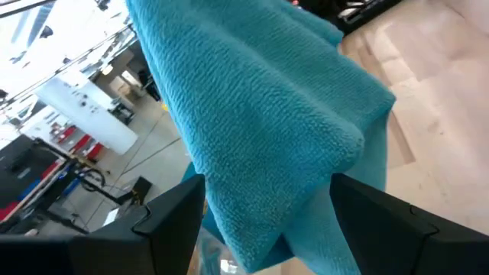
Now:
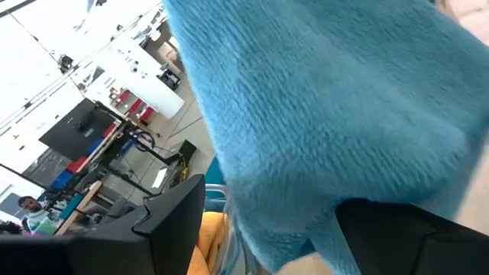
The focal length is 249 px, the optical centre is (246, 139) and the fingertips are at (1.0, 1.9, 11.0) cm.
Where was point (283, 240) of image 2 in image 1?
[262, 233]
